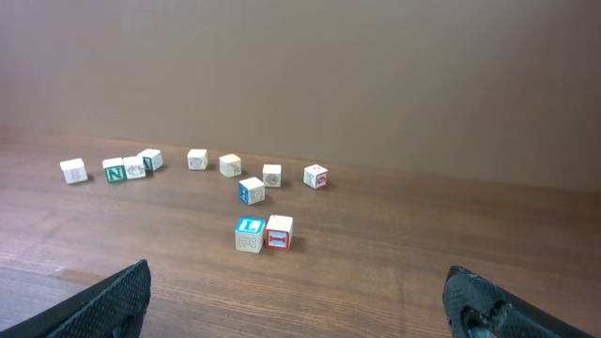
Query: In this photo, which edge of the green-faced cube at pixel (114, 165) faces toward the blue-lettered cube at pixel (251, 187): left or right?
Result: right
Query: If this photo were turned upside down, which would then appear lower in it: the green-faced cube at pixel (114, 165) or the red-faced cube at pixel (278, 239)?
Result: the green-faced cube
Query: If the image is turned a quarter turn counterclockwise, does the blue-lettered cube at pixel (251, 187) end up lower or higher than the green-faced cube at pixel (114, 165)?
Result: higher
